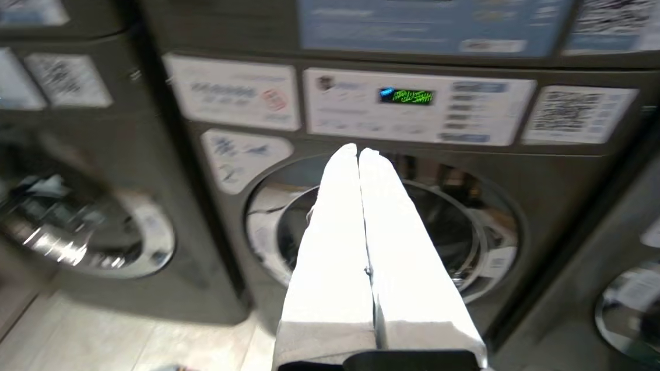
In this picture, how far from the camera is the spot at pixel (591, 152)? (Unit: m) A rough figure will do.
0.54 meters

For this image, determine the depth of the spot at pixel (346, 113). (Unit: m) A rough figure will do.
0.53 meters

Tell me if the spot at pixel (653, 353) is farther away than the spot at pixel (529, 240). Return a boolean.
True

When you look at this picture and think about how far things are from the camera, which would you say is nearer, the spot at pixel (162, 359) or the spot at pixel (448, 252)?
The spot at pixel (448, 252)

How far from the camera would you say the spot at pixel (234, 272) is? (Unit: m) A rough figure will do.
1.07 meters

need distance the spot at pixel (529, 240) to the spot at pixel (591, 152)
(Unit: m) A rough figure will do.
0.22 meters

